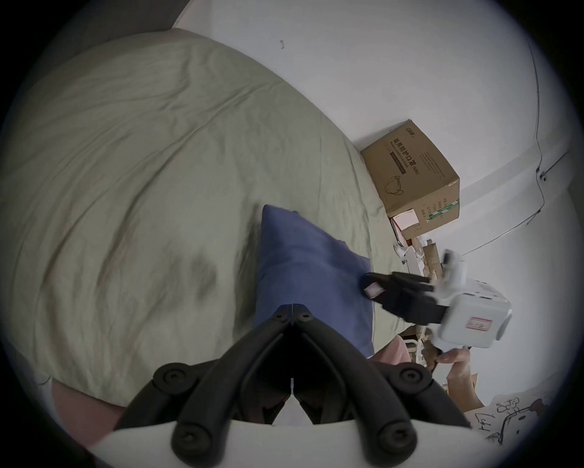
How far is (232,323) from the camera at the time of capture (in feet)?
0.470

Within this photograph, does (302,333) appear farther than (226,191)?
No

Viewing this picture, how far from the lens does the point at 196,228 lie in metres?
0.155

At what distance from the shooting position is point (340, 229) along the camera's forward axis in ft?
1.209

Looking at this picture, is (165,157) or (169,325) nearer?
(169,325)

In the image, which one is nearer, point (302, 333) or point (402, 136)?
point (302, 333)

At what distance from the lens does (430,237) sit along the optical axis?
2.173 metres

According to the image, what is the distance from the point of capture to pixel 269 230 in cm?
17.8

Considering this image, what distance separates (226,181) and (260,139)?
0.478 feet

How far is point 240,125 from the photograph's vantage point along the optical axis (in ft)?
0.883

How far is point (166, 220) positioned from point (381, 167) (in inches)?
47.36

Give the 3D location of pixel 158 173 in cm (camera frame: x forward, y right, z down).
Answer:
(14.0, -14.1, -6.4)

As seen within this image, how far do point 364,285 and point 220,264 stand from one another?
18.7 centimetres

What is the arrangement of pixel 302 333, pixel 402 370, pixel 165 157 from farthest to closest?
pixel 165 157, pixel 302 333, pixel 402 370

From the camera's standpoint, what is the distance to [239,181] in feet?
0.716

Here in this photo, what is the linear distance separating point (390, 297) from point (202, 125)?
0.364 meters

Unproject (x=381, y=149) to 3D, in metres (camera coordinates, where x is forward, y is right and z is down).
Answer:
(1.031, 0.637, -0.604)

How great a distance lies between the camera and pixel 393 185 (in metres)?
0.908

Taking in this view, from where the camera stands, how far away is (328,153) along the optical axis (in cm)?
53.2

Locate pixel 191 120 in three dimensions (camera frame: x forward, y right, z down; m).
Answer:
(0.193, -0.150, -0.171)

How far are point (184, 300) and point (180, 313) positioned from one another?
0.037 feet

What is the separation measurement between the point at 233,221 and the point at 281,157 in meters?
0.190

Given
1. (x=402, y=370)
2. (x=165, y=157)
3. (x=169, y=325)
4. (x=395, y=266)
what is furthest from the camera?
(x=395, y=266)
